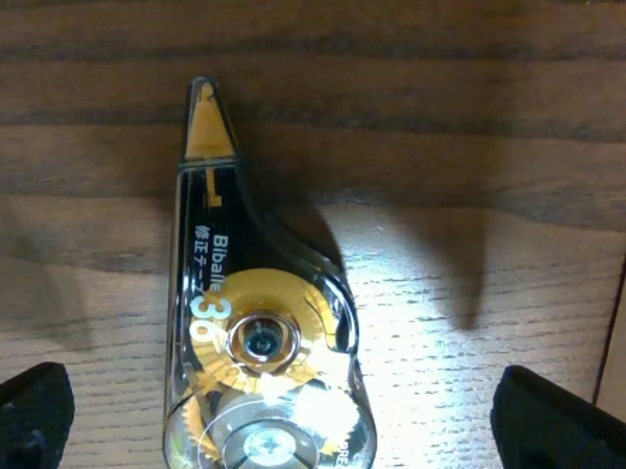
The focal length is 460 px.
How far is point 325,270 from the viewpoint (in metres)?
0.09

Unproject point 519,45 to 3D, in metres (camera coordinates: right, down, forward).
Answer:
(0.037, -0.034, 0.085)

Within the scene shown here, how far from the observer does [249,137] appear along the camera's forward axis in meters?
0.09

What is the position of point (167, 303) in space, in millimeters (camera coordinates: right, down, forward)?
(-33, 15, 101)

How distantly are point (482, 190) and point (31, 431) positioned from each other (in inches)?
3.83

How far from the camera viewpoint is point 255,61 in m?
0.08

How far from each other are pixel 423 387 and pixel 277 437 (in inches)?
1.63

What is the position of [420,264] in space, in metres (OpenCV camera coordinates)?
(0.023, 0.007, 0.102)

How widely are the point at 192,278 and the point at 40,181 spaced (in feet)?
0.12

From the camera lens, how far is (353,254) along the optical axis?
0.10 meters

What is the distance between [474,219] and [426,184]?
0.01 meters

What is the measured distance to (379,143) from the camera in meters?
0.09

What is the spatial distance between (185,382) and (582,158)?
9.1cm

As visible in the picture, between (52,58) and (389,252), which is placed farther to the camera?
(389,252)

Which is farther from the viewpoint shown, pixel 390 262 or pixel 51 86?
pixel 390 262

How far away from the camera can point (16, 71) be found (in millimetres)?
79

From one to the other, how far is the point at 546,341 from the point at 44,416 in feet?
0.36

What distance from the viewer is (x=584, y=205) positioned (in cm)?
10.0

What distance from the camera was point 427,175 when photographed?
0.307ft

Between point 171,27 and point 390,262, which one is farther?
point 390,262

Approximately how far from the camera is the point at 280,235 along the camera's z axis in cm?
8.7
